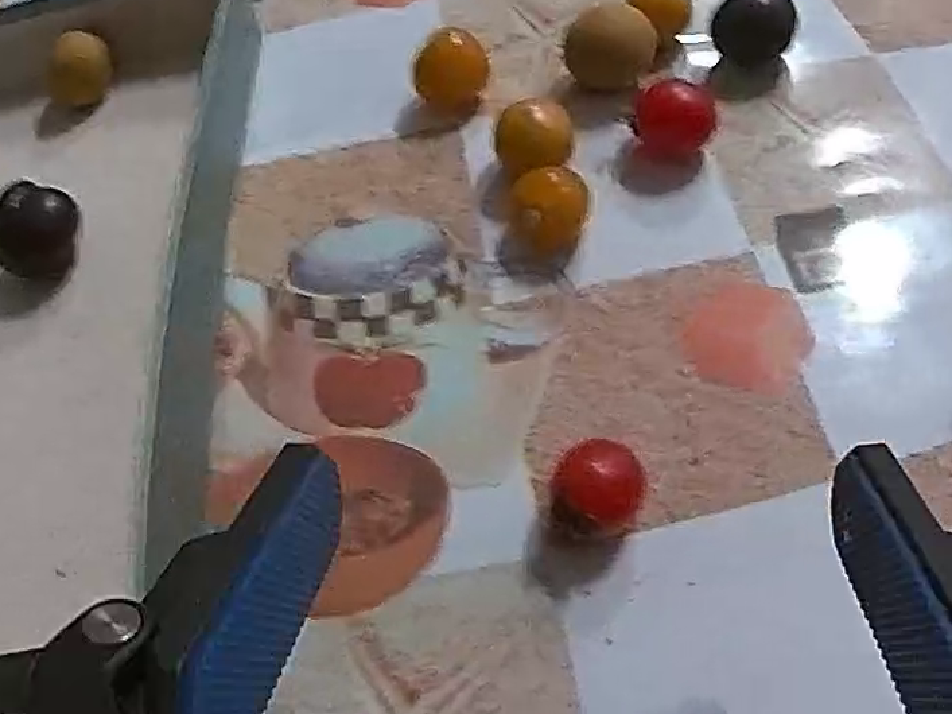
Operator: Considering the location of the red cherry tomato @ (x=595, y=487), what displacement along the camera's left/right, up/down and forward/back would the small red tomato @ (x=671, y=116) need to reach it?
Robot: left: 20 mm / down: 78 mm / back: 61 mm
Operator: Check this for me: is the red cherry tomato @ (x=595, y=487) narrower than 8 mm? Return a boolean.
Robot: false
